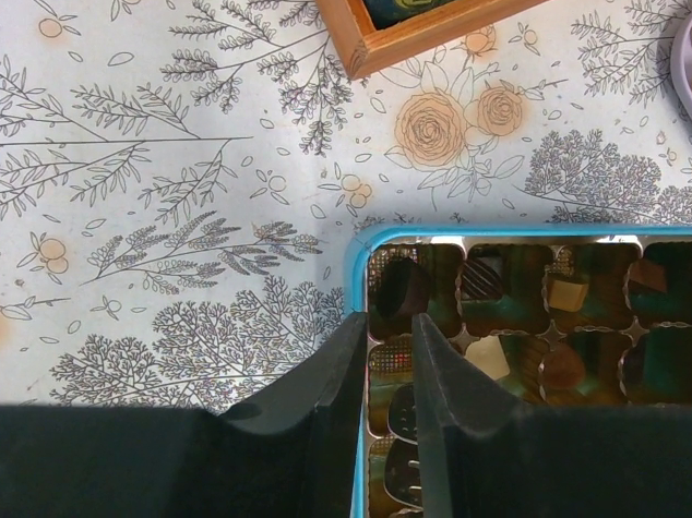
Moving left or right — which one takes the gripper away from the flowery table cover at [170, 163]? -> Right.
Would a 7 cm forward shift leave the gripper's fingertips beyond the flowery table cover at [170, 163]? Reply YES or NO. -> NO.
